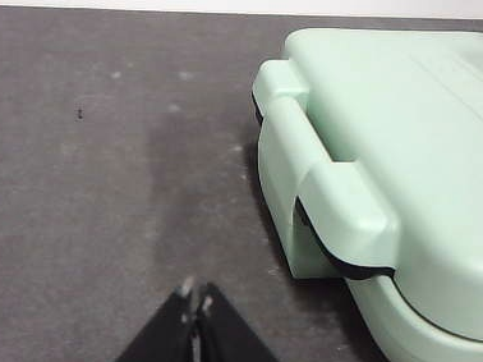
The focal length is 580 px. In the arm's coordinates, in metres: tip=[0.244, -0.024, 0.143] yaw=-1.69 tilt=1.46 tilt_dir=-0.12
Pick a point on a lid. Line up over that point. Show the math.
Lid: pixel (474, 145)
Spot straight below the gripper: below the picture
Error right in the picture ~ 0.127 m
Error up in the picture ~ 0.144 m
Picture right, in the arm's axes = (cos(yaw), sin(yaw)) = (cos(-1.69), sin(-1.69)) = (-0.119, -0.993)
Picture up, in the arm's axes = (-sin(yaw), cos(yaw)) = (0.993, -0.119)
Move = error right * picture right + error up * picture up = 0.127 * (-0.119, -0.993) + 0.144 * (0.993, -0.119) = (0.128, -0.143) m
New position = tip + move = (0.244, -0.024) + (0.128, -0.143) = (0.372, -0.167) m
Length of the move = sqrt(0.128**2 + (-0.143)**2) = 0.192 m
Lined up before moving (within 0.02 m)? 0.192 >= 0.02, so no
